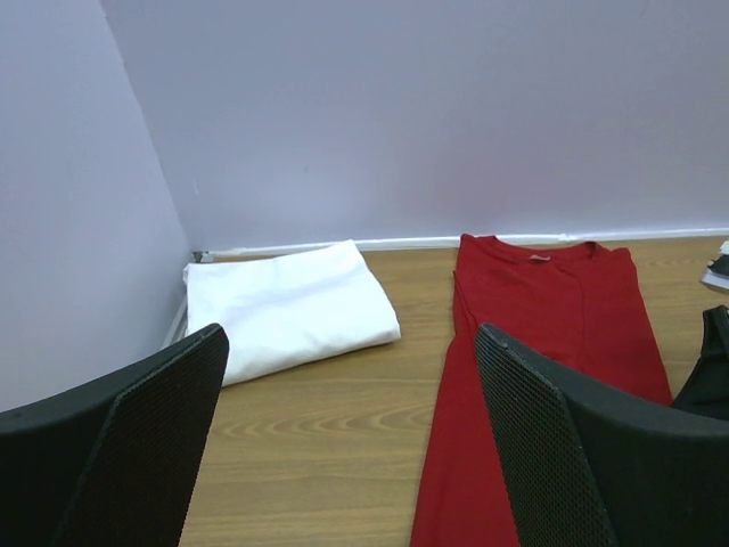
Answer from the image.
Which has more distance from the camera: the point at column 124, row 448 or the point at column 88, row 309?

the point at column 88, row 309

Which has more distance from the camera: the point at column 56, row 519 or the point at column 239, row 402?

the point at column 239, row 402

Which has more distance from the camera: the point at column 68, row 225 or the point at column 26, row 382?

the point at column 68, row 225

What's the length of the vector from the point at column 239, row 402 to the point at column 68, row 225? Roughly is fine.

about 26 cm

